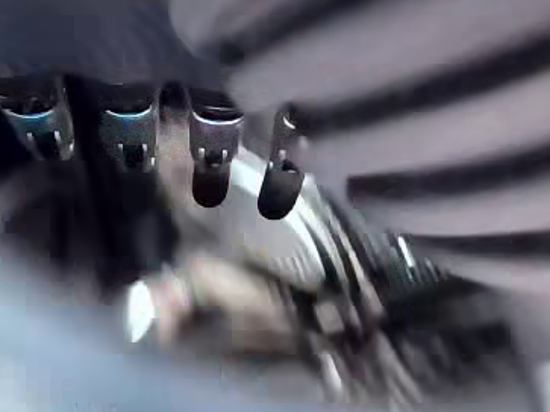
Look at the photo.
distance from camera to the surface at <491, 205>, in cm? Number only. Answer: 7.2
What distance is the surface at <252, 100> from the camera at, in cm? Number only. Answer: 8.6
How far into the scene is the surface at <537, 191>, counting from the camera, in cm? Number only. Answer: 6.8
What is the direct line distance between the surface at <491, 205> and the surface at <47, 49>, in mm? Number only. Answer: 79
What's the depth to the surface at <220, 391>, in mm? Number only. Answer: 118
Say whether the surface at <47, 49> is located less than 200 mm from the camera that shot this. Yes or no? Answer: Yes
